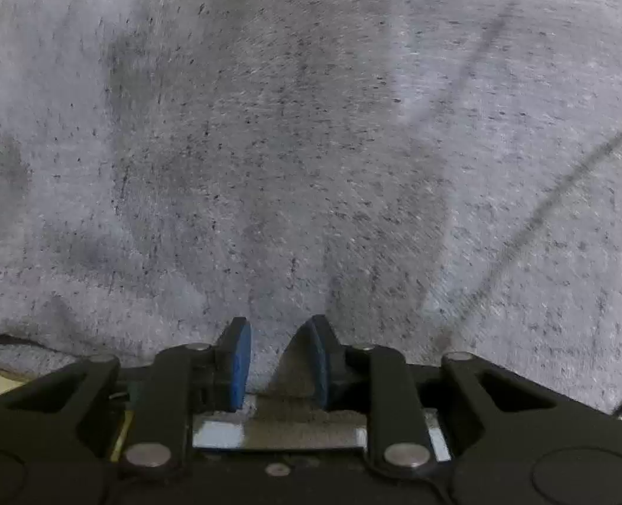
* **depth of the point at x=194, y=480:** 53 millimetres.
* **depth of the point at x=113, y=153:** 166 millimetres.
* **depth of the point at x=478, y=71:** 151 millimetres.
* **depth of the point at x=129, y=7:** 186 millimetres.
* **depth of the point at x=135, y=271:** 160 millimetres.
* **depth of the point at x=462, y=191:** 146 millimetres.
